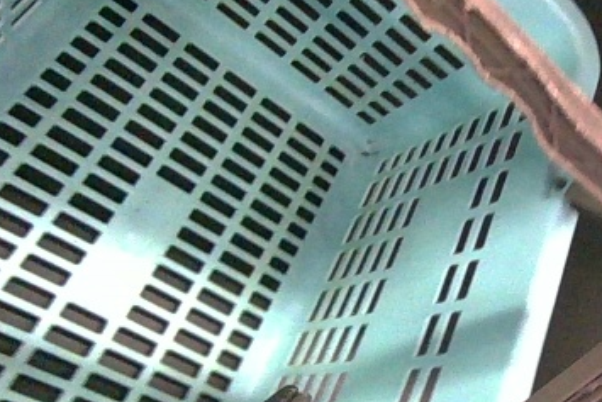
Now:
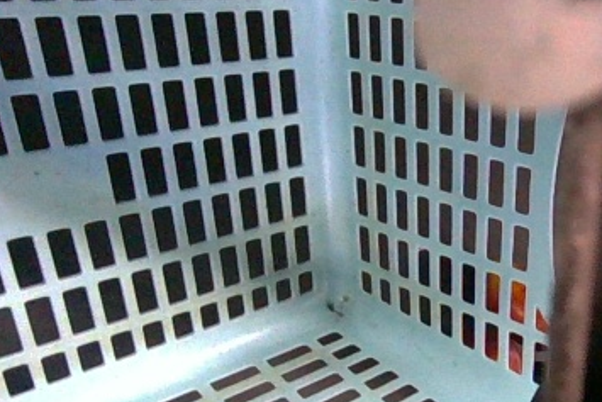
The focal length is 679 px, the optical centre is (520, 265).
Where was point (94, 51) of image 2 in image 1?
out of view
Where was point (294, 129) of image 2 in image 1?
out of view
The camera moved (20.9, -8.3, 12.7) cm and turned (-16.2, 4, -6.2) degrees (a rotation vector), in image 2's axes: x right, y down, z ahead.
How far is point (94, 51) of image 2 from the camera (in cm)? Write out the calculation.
In image 1: out of view, so can't triangulate
Depth ≈ 25.6 cm
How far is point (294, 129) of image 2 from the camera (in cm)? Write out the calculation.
In image 1: out of view, so can't triangulate
Depth ≈ 32.7 cm
